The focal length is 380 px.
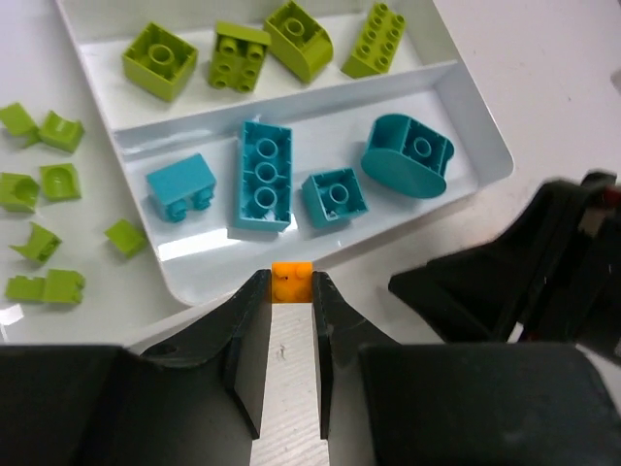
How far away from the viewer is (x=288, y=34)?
260 millimetres

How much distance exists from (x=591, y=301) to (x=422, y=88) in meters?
0.22

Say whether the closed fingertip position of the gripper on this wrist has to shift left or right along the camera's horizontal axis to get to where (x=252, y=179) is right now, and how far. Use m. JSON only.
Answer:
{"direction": "left", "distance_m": 0.030}

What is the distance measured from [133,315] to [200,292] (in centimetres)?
3.7

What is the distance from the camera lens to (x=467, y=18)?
368 mm

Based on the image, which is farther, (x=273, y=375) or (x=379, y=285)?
(x=379, y=285)

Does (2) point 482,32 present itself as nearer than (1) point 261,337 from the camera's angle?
No

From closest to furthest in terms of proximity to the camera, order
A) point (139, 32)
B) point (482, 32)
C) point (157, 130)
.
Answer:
point (157, 130), point (139, 32), point (482, 32)

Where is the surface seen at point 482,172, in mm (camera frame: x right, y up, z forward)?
(141, 55, 314)

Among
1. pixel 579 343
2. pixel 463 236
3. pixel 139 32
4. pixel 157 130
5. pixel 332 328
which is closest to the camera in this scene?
pixel 332 328

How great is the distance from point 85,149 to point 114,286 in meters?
0.08

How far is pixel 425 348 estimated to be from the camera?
34 mm

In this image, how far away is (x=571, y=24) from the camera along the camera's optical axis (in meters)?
0.43

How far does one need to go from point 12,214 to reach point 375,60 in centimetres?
25.3

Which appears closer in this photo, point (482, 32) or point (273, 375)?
point (273, 375)

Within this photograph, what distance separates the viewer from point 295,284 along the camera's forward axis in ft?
0.50

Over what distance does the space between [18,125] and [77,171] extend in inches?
1.32

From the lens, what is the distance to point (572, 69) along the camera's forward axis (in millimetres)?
410

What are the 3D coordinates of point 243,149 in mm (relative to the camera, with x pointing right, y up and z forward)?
(-41, 53, 224)

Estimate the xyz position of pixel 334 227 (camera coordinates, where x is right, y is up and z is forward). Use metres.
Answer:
(0.015, 0.007, 0.260)

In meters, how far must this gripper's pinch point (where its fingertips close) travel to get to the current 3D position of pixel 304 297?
0.008

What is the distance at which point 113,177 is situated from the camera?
8.65 inches

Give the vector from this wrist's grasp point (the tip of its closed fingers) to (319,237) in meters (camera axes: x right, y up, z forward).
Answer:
(0.011, 0.017, 0.105)

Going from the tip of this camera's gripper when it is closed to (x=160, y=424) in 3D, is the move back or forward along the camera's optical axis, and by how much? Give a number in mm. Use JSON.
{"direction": "back", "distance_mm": 106}

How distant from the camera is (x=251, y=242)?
23.8 cm

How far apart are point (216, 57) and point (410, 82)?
15.1cm

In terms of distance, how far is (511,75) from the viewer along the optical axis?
0.37 m
